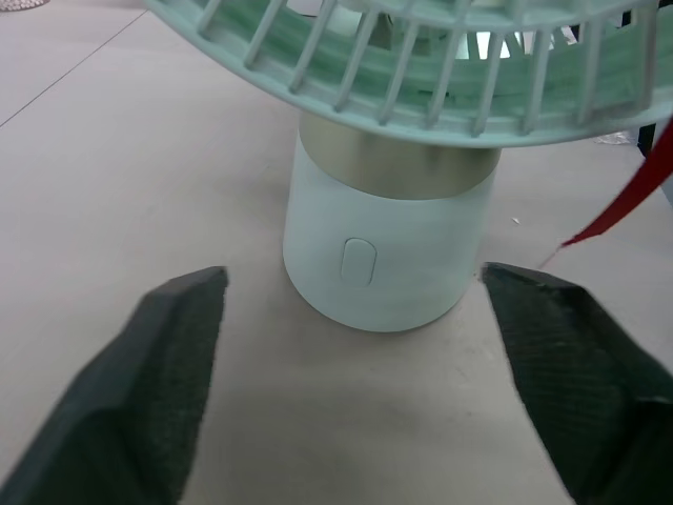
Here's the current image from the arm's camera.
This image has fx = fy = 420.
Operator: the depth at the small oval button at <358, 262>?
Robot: 0.133 metres
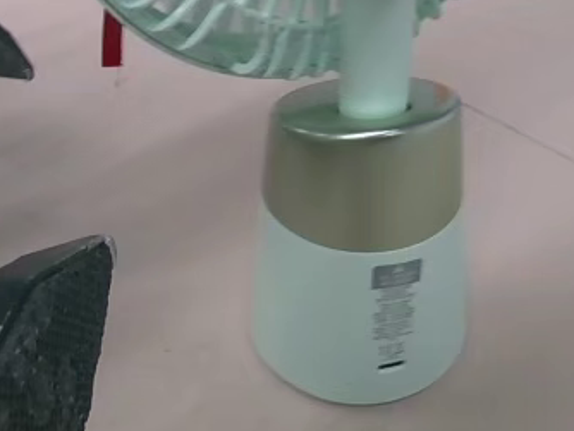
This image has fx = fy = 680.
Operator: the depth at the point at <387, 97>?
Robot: 0.180 metres
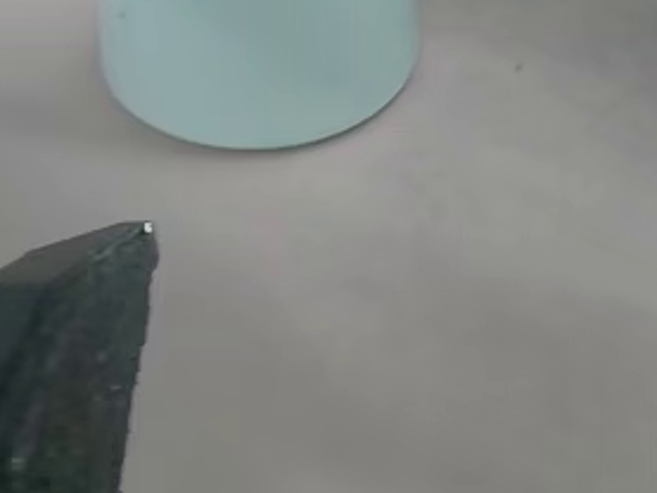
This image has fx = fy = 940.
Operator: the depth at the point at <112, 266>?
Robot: 0.088 metres
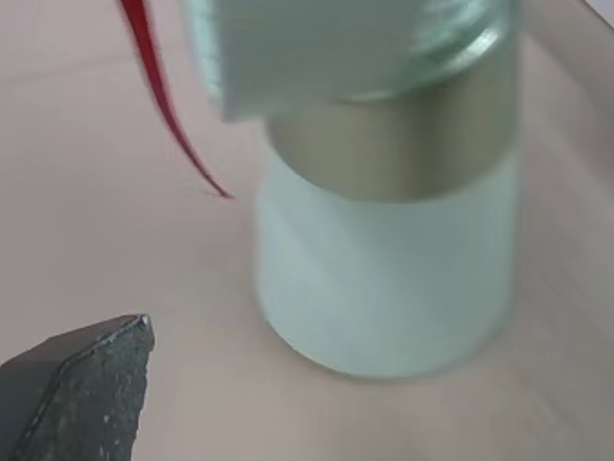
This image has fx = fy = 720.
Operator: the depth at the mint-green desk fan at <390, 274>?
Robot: 0.176 metres
